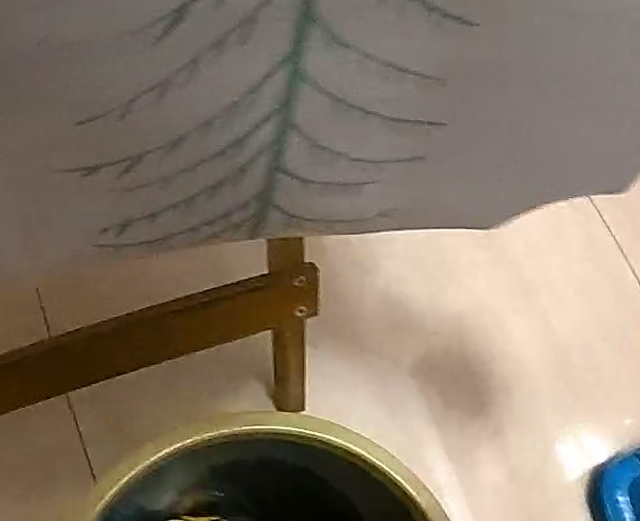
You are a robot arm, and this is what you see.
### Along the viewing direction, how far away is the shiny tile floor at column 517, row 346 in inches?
About 27.2 inches.

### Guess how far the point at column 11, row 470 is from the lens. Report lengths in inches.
About 18.9 inches.

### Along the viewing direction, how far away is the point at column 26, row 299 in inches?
About 22.3 inches.

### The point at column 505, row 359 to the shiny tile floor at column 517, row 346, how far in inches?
About 1.1 inches.

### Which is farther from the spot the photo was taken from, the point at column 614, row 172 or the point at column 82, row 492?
The point at column 82, row 492.

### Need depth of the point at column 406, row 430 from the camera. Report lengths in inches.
About 23.6 inches.

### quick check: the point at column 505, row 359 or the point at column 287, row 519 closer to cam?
The point at column 287, row 519.

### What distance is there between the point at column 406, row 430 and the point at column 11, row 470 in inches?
About 15.7 inches.

